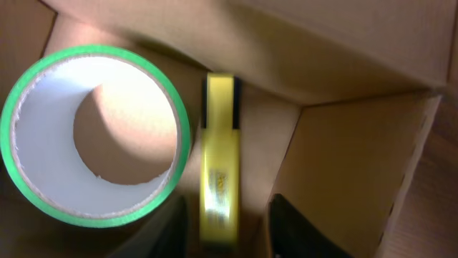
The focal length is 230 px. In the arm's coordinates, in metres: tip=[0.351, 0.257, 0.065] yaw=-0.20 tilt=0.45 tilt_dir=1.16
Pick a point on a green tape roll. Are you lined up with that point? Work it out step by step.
Green tape roll: pixel (102, 218)
Where the gripper would land: (219, 186)
Error right in the picture ≈ -0.059 m
Error up in the picture ≈ -0.011 m
Picture right, in the arm's axes = (cos(yaw), sin(yaw)) = (cos(-0.20), sin(-0.20)) = (0.980, -0.199)
Picture up, in the arm's axes = (-sin(yaw), cos(yaw)) = (0.199, 0.980)
Move = error right * picture right + error up * picture up = -0.059 * (0.980, -0.199) + (-0.011) * (0.199, 0.980) = (-0.060, 0.001) m
Goal = tip + move = (0.351, 0.257) + (-0.060, 0.001) = (0.291, 0.258) m
Distance to move = sqrt((-0.060)^2 + 0.001^2) = 0.060 m
Lined up (within 0.02 m)? 0.060 >= 0.02, so no
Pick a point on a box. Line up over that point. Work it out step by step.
Box: pixel (342, 64)
Where the gripper would land: (219, 186)
Error right in the picture ≈ 0.041 m
Error up in the picture ≈ 0.058 m
Picture right, in the arm's axes = (cos(yaw), sin(yaw)) = (cos(-0.20), sin(-0.20)) = (0.980, -0.199)
Picture up, in the arm's axes = (-sin(yaw), cos(yaw)) = (0.199, 0.980)
Move = error right * picture right + error up * picture up = 0.041 * (0.980, -0.199) + 0.058 * (0.199, 0.980) = (0.052, 0.049) m
Goal = tip + move = (0.351, 0.257) + (0.052, 0.049) = (0.403, 0.306) m
Distance to move = sqrt(0.052^2 + 0.049^2) = 0.071 m
Lined up already (within 0.02 m)? 0.071 >= 0.02, so no
